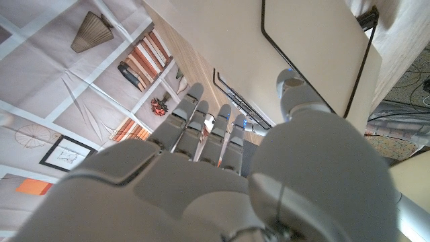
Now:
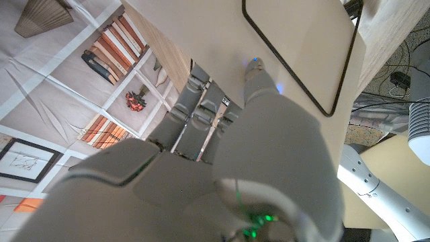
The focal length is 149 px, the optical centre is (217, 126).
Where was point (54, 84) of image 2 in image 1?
[95, 90]
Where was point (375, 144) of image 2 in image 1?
[407, 158]
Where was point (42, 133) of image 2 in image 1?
[83, 132]
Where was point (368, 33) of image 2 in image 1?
[386, 41]
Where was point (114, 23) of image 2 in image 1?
[145, 38]
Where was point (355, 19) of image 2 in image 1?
[370, 29]
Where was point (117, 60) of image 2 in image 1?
[145, 69]
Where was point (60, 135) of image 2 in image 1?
[96, 134]
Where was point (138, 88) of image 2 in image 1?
[161, 95]
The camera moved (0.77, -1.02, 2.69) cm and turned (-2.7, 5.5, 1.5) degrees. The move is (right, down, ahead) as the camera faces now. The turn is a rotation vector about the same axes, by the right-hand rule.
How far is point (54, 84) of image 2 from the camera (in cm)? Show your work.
Match in image 1: (95, 90)
Lens distortion: small
Without the rotation = (95, 90) rotated by (2.7, -5.5, -1.5) degrees = (66, 83)
Disparity in x = 66 - 54 = 12 px
Pixels from centre = 66 - 217 = -151 px
Depth = (focal length * move right - pixels from centre * move ahead) / disparity = (149 * 0.77 - (-151) * 2.69) / 12 = (114.73 - (-406.19)) / 12 = 520.92 / 12 = 43.4 cm
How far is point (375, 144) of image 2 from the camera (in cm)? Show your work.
Match in image 1: (407, 158)
Lens distortion: small
Without the rotation = (407, 158) rotated by (2.7, -5.5, -1.5) degrees = (373, 144)
Disparity in x = 373 - 375 = -2 px, too small to triangulate
Estimated depth ≈ 142.2 cm
